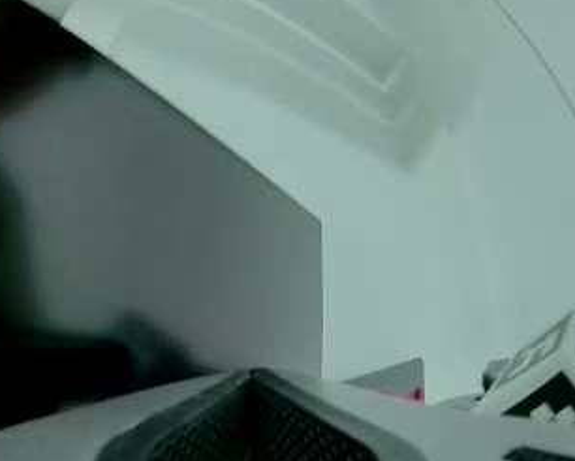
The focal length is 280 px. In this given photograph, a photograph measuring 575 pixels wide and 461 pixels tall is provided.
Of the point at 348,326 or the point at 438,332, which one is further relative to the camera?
the point at 438,332

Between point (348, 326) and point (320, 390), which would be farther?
point (348, 326)

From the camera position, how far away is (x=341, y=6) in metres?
0.737

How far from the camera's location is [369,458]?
0.056 meters

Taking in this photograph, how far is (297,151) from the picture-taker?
0.584m

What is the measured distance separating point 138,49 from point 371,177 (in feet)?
1.991

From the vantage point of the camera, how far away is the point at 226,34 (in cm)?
54.0

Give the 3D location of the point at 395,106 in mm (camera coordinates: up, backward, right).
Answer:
(430, -936, 385)

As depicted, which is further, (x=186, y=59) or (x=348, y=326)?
(x=348, y=326)

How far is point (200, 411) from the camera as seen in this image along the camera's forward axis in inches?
2.93

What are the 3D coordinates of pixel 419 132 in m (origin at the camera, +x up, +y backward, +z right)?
(0.314, -0.876, 0.436)

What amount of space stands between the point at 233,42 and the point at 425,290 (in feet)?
2.642

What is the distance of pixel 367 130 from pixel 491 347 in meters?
0.675

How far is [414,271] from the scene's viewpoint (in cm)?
76.3

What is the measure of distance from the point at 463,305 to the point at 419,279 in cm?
13.9

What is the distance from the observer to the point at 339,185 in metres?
0.642

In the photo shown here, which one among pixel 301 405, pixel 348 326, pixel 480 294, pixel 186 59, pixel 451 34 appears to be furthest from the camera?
pixel 451 34

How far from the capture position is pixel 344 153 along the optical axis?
2.260ft

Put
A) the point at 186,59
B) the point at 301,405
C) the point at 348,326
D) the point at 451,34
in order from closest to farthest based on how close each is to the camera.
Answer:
the point at 301,405 → the point at 186,59 → the point at 348,326 → the point at 451,34

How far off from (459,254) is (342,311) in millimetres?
434

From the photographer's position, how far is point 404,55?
92.0 centimetres

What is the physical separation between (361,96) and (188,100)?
0.594m

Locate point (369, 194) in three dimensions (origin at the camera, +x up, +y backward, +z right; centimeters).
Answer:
(8.9, -71.1, 20.7)
